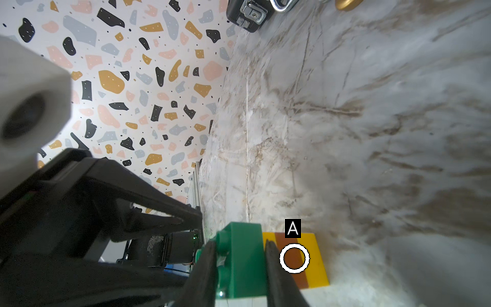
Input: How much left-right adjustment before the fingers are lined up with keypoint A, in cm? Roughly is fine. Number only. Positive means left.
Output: -4
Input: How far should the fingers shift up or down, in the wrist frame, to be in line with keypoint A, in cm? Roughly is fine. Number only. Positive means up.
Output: -2
